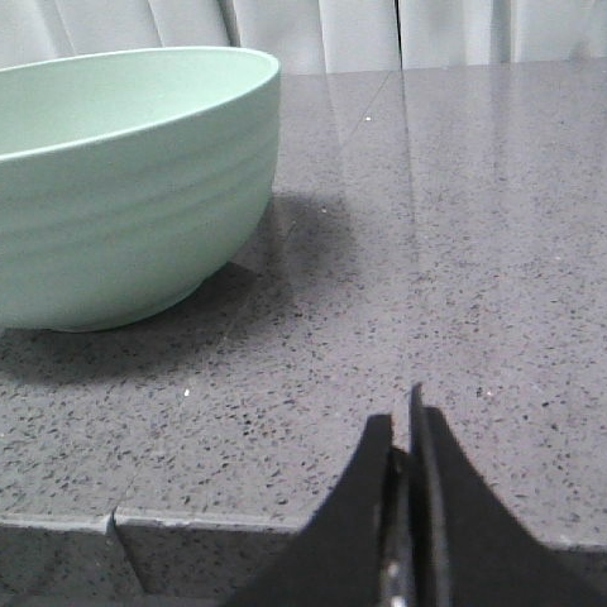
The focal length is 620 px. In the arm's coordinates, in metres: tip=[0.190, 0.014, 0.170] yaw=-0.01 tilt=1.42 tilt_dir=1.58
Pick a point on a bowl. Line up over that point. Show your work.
Bowl: pixel (122, 191)
Where the gripper would land: below the image
Error right in the image ≈ -0.094 m
Error up in the image ≈ 0.114 m
Image right, in the arm's axes = (cos(yaw), sin(yaw)) = (cos(-0.01), sin(-0.01)) = (1.000, -0.010)
Image up, in the arm's axes = (-sin(yaw), cos(yaw)) = (0.010, 1.000)
Move = error right × image right + error up × image up = -0.094 × (1.000, -0.010) + 0.114 × (0.010, 1.000) = (-0.093, 0.115) m
Goal = tip + move = (0.190, 0.014) + (-0.093, 0.115) = (0.097, 0.129) m
Length of the move = √((-0.093)² + 0.115²) = 0.148 m
Lined up already (within 0.02 m)? 0.148 ≥ 0.02, so no
